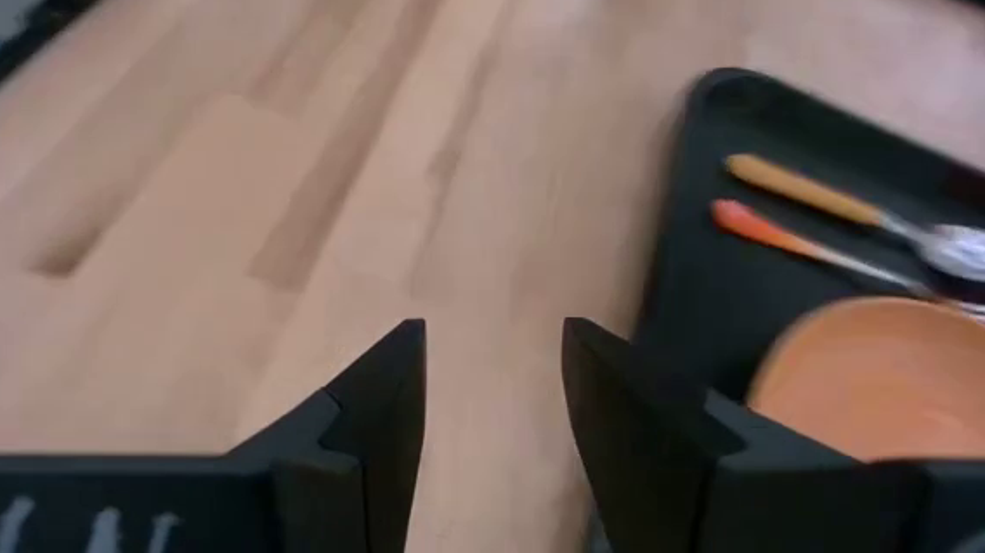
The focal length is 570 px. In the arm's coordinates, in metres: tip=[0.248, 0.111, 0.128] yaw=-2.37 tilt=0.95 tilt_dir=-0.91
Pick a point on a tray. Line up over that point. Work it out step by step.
Tray: at (730, 292)
Spot straight below the gripper: (415, 480)
Gap right in the picture ≈ 0.173 m
Gap up in the picture ≈ 0.104 m
Picture right, in the arm's axes = (cos(yaw), sin(yaw)) = (cos(-2.37), sin(-2.37)) = (-0.717, -0.697)
Picture up, in the arm's axes = (-sin(yaw), cos(yaw)) = (0.697, -0.717)
Move = gap right * picture right + gap up * picture up = 0.173 * (-0.717, -0.697) + 0.104 * (0.697, -0.717) = (-0.052, -0.195) m
Goal = tip + move = (0.248, 0.111) + (-0.052, -0.195) = (0.196, -0.084) m
Distance to move = sqrt((-0.052)^2 + (-0.195)^2) = 0.202 m
Lined up to begin with (within 0.02 m)? 0.202 >= 0.02, so no
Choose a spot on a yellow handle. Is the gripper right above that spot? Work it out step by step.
Yellow handle: at (750, 169)
Spot straight below the gripper: (415, 480)
Gap right in the picture ≈ 0.207 m
Gap up in the picture ≈ 0.188 m
Picture right, in the arm's axes = (cos(yaw), sin(yaw)) = (cos(-2.37), sin(-2.37)) = (-0.717, -0.697)
Picture up, in the arm's axes = (-sin(yaw), cos(yaw)) = (0.697, -0.717)
Move = gap right * picture right + gap up * picture up = 0.207 * (-0.717, -0.697) + 0.188 * (0.697, -0.717) = (-0.017, -0.279) m
Goal = tip + move = (0.248, 0.111) + (-0.017, -0.279) = (0.231, -0.168) m
Distance to move = sqrt((-0.017)^2 + (-0.279)^2) = 0.280 m
Lined up (within 0.02 m)? 0.280 >= 0.02, so no
